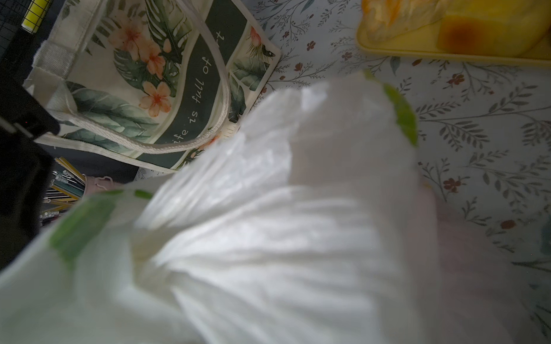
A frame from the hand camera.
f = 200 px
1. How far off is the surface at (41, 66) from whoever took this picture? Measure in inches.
6.5 in
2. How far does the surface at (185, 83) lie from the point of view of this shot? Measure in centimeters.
26.8 cm
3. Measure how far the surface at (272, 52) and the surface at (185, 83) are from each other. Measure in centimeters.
18.4 cm
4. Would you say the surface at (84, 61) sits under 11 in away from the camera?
yes
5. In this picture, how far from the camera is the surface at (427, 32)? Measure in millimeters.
252 mm
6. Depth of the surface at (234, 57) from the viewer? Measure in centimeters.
32.1 cm
